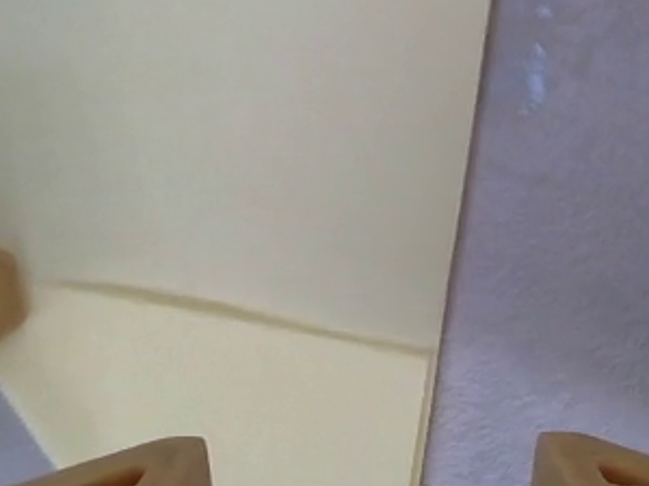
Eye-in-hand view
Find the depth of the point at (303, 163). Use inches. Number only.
6.6

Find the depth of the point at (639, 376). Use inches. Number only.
5.5

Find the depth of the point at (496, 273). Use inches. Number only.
5.9

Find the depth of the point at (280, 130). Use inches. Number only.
6.7

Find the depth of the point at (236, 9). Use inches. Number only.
6.9

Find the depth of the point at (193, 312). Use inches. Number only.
7.0

